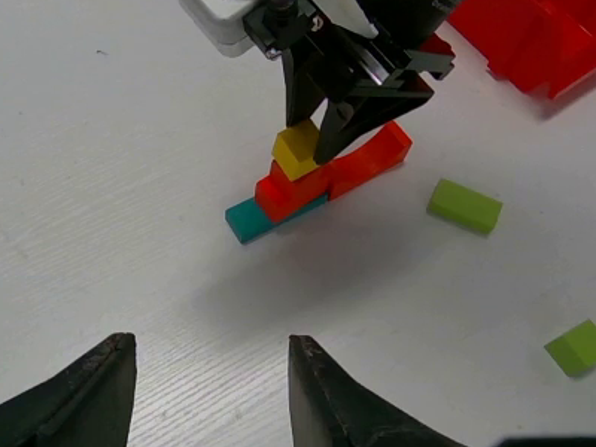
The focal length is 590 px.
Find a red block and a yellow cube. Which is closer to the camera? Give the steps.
Red block: at (385, 149), depth ≈ 45.1 cm
Yellow cube: at (295, 145), depth ≈ 37.2 cm
Compare the depths: 37.2 < 45.1
Closer to the camera: yellow cube
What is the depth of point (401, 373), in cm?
39.9
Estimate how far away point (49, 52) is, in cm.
50.3
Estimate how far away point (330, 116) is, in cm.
32.1
